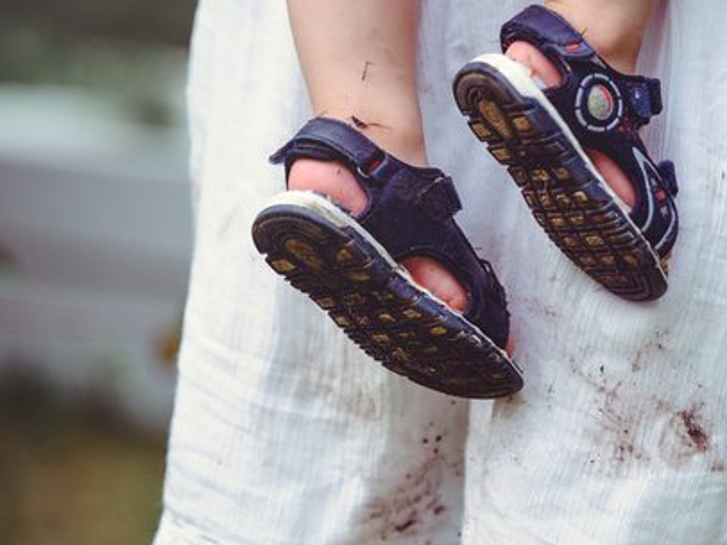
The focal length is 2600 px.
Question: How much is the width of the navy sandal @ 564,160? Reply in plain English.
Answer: roughly 6.9cm

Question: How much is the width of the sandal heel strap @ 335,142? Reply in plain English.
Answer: roughly 1.8cm

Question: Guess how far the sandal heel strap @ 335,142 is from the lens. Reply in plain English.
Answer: Roughly 113.2cm from the viewpoint.

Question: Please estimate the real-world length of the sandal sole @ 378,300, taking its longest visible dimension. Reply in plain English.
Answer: 13.2cm, roughly.

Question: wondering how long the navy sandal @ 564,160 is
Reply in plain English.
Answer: around 13.1cm

